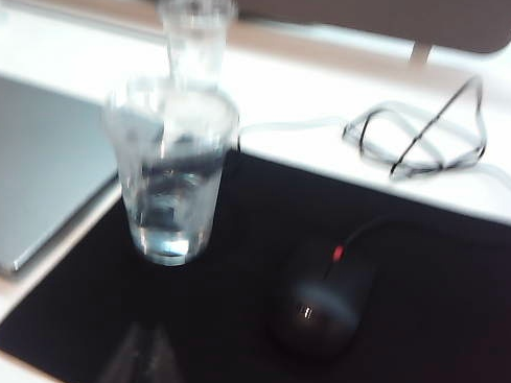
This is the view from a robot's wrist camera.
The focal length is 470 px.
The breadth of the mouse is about 5.6 cm.
